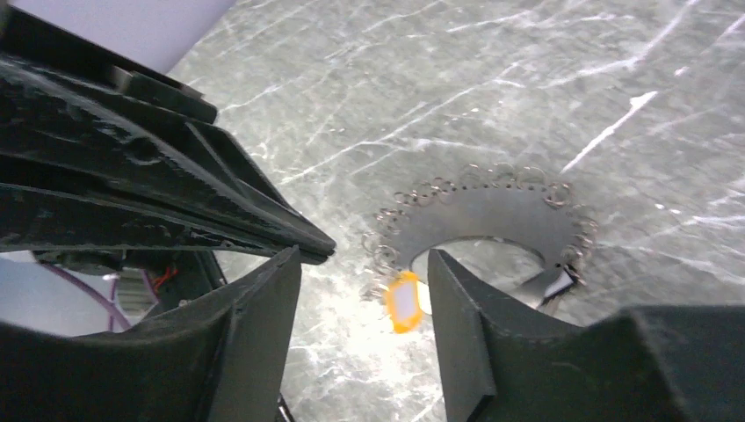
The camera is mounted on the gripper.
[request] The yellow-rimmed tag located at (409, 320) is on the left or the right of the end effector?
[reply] Right.
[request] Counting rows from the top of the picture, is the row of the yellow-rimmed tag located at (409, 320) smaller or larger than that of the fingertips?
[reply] Larger.
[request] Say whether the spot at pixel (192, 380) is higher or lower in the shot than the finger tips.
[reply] Lower.
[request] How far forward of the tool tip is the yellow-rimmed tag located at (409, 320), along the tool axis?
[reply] 6.1 centimeters.
